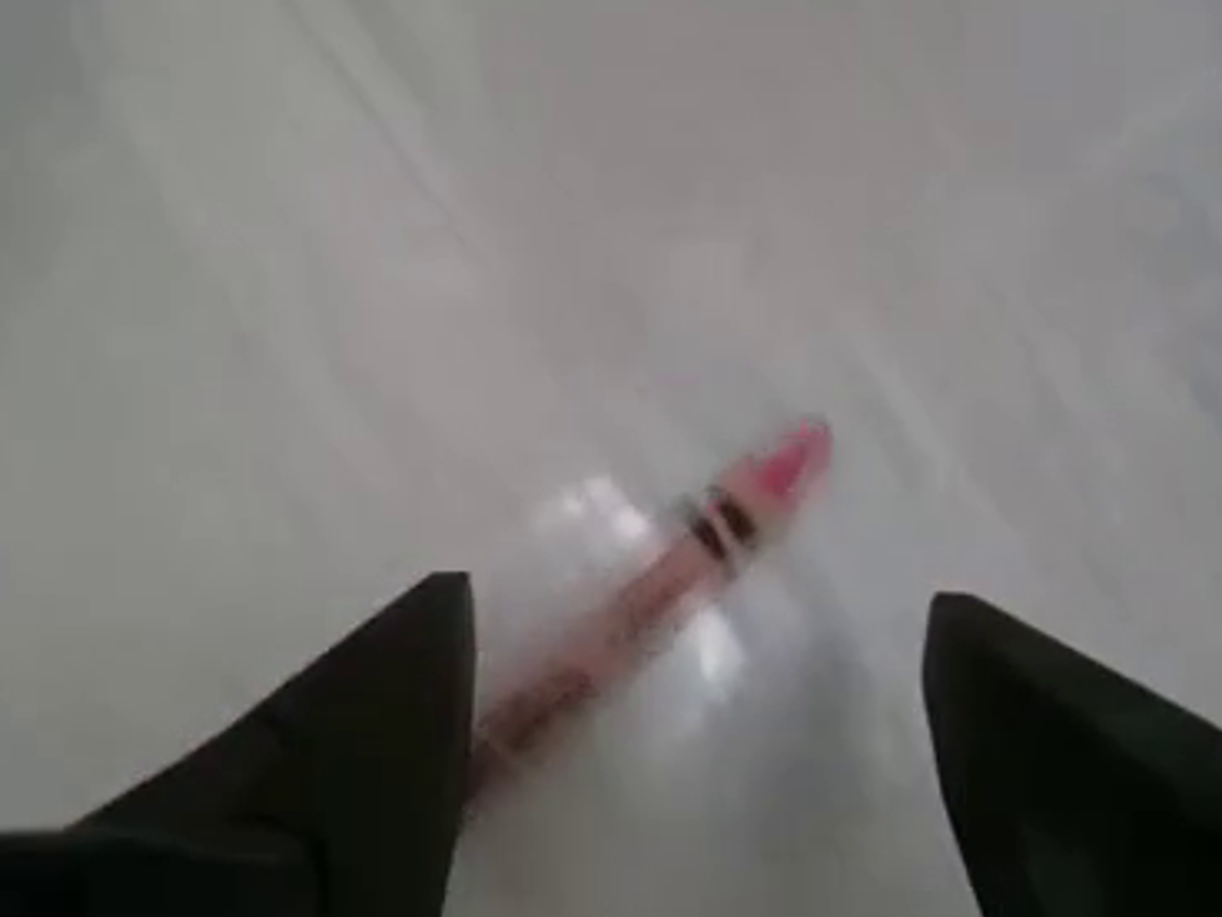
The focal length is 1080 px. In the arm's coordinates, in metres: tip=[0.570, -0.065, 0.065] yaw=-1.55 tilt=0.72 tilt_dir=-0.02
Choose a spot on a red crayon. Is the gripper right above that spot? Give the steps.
Red crayon: pixel (738, 519)
Going straight down, the gripper lands at: (679, 677)
Offset right in the image ≈ 0.008 m
Offset up in the image ≈ 0.021 m
Image right, in the arm's axes = (cos(yaw), sin(yaw)) = (cos(-1.55), sin(-1.55)) = (0.021, -1.000)
Image up, in the arm's axes = (-sin(yaw), cos(yaw)) = (1.000, 0.021)
Move = offset right × image right + offset up × image up = 0.008 × (0.021, -1.000) + 0.021 × (1.000, 0.021) = (0.021, -0.008) m
Target = tip + move = (0.570, -0.065) + (0.021, -0.008) = (0.591, -0.073) m
Length of the move = √(0.021² + (-0.008)²) = 0.022 m
Lined up (within 0.02 m)? 0.022 ≥ 0.02, so no
